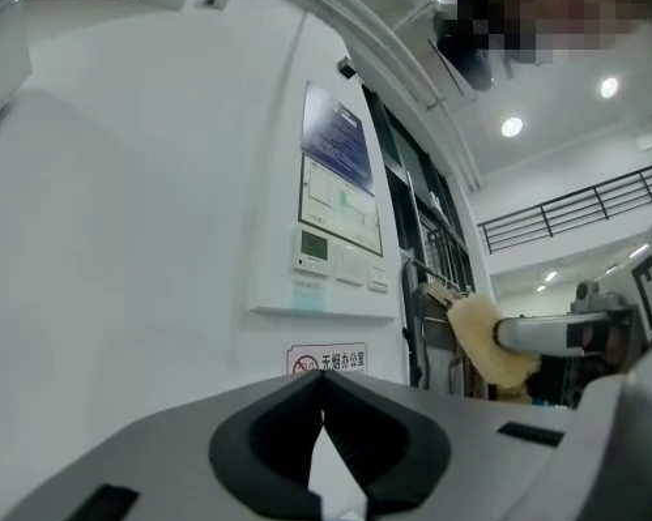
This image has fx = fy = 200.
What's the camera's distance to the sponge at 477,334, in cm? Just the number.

15.1

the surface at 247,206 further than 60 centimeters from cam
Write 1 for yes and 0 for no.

0

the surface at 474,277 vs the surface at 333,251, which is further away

surface at 474,277

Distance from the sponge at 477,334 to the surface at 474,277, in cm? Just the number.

390.1

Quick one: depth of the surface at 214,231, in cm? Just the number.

30.9

